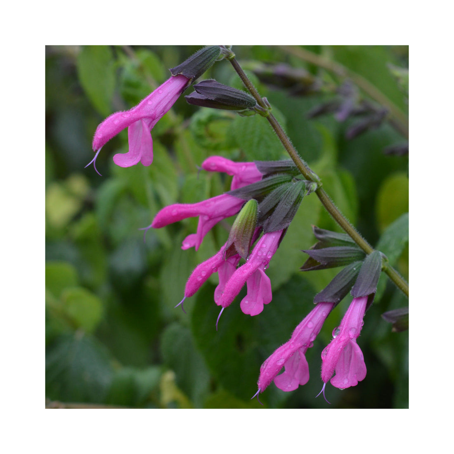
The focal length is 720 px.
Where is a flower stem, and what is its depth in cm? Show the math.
Pixel: (313, 178)
Opposite edges: (227, 58), (407, 296)
Size in the image = √((407 − 227)² + (296 − 58)²) = 298 px
Actual size ≈ 7.3 cm
Distance = focal length × actual size / size in the image = 720 × 7.3 / 298 = 17.6 cm
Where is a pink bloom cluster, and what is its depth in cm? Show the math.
Pixel: (219, 259)
Opposite edges: (204, 161), (245, 313)
Size in the image = √((245 − 204)² + (313 − 161)²) = 157 px
Actual size ≈ 3.8 cm
Distance = focal length × actual size / size in the image = 720 × 3.8 / 157 = 17.4 cm
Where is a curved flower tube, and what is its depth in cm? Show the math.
Pixel: (140, 123)
Opposite edges: (95, 169), (184, 76)
Size in the image = √((184 − 95)² + (169 − 76)²) = 129 px
Actual size ≈ 3.0 cm
Distance = focal length × actual size / size in the image = 720 × 3.0 / 129 = 16.7 cm
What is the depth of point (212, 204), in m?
0.182
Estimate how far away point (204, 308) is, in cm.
22.9
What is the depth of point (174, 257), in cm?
26.1
